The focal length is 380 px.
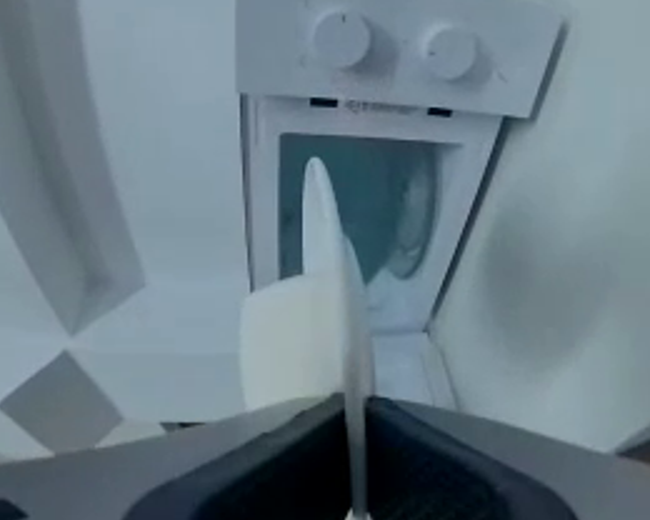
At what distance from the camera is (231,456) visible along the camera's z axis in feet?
0.255

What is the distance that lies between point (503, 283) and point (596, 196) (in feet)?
0.490

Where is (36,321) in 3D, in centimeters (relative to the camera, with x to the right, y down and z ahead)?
(-65.1, 15.2, 76.8)

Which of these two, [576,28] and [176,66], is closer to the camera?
[576,28]

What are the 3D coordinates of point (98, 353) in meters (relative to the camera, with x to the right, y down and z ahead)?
(-0.508, 0.218, 0.803)

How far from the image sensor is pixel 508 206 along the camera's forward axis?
0.348 metres

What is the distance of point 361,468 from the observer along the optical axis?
10.7cm

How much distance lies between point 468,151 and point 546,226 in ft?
0.343

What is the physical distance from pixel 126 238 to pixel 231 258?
0.796 ft

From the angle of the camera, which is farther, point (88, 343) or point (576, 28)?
point (88, 343)

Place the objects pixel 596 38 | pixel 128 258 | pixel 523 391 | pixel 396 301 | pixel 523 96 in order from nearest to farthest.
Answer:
pixel 596 38
pixel 523 96
pixel 523 391
pixel 396 301
pixel 128 258

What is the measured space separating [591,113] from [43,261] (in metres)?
0.920

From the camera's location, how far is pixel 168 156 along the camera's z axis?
2.235ft

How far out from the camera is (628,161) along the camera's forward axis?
0.197 metres

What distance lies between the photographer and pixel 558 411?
0.279 metres

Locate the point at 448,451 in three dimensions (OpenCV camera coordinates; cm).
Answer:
(2.6, 4.2, 7.7)

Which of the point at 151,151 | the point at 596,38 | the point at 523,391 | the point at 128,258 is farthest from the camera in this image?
the point at 128,258

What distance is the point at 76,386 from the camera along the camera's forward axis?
0.862 meters

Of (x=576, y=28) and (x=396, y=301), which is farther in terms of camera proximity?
(x=396, y=301)

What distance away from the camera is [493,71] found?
0.248 m

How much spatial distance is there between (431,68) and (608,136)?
138mm

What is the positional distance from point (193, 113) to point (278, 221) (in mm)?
376

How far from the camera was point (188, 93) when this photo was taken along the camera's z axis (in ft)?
1.961
